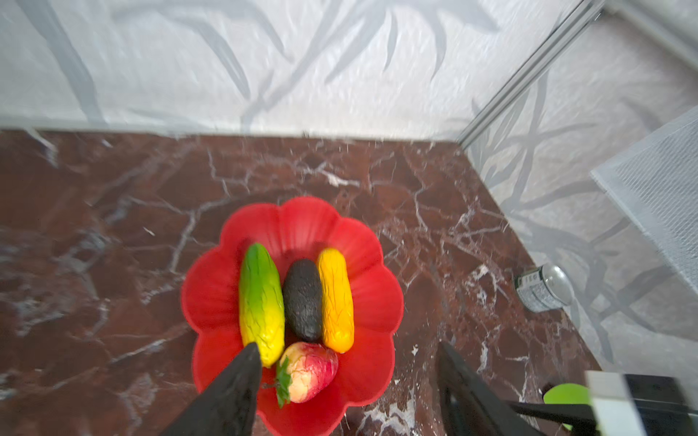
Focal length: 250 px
With x right, y down, z forward as the camera axes, give the position of the avocado relative to the gripper's fingertips in centimetres.
Answer: (-5.3, 3.1, 19.4)
